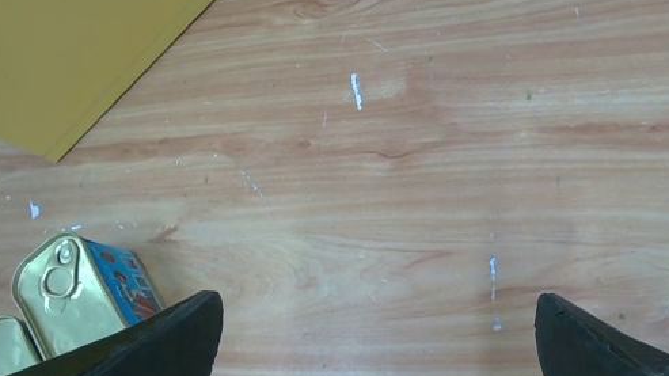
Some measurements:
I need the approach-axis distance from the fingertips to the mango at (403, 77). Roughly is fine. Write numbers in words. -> not visible
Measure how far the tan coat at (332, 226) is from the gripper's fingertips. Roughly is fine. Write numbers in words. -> no tan coat in view
